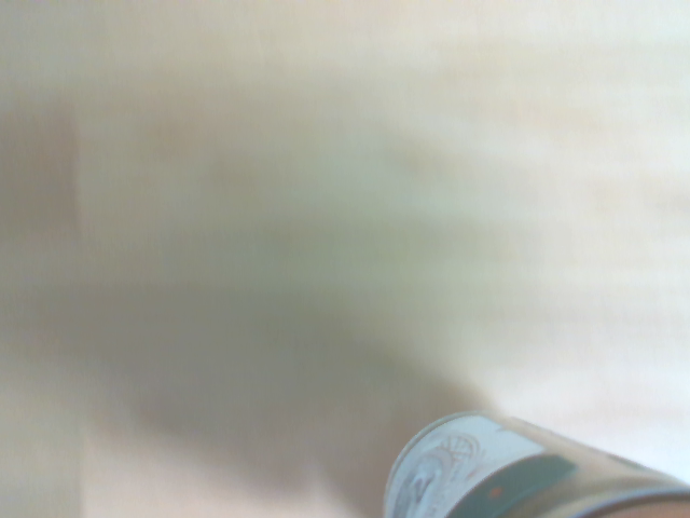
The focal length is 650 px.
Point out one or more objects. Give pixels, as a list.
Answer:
- blurred seasoning jar (519, 475)

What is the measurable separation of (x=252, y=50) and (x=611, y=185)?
4.24 inches

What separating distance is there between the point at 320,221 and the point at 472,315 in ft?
0.162

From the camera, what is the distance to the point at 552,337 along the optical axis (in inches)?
7.07

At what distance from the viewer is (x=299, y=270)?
182 mm

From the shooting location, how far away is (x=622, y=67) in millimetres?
186

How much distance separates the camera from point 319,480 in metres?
0.176

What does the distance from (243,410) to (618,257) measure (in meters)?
0.111

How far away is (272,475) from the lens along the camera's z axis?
0.177 metres

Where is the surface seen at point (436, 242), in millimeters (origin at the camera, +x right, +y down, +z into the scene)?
(25, -3, 182)

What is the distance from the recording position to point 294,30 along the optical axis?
0.187 metres

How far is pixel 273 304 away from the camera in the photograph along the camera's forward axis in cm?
18.1

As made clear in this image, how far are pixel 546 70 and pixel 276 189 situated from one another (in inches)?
3.27

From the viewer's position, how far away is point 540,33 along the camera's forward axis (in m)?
0.187

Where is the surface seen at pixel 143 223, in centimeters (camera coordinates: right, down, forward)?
(-5.6, -0.8, 18.3)
